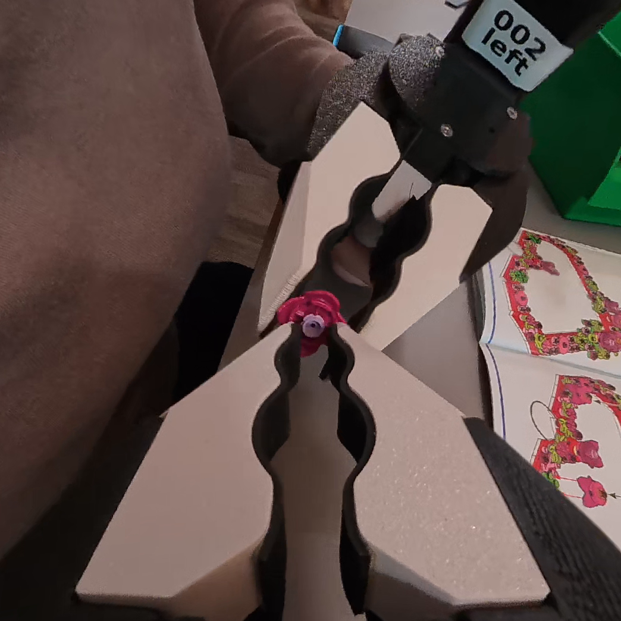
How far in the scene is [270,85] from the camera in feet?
1.069

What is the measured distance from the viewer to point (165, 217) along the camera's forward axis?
0.193 meters

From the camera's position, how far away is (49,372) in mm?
140

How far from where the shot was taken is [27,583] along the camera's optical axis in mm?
62

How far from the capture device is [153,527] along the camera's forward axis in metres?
0.070

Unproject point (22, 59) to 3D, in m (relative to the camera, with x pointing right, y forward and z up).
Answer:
(-0.082, 0.148, 0.069)

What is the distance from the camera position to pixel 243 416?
9.5 cm

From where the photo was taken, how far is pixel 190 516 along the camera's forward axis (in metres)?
0.072

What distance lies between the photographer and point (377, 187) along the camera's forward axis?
18.8cm

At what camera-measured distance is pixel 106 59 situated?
0.179 meters
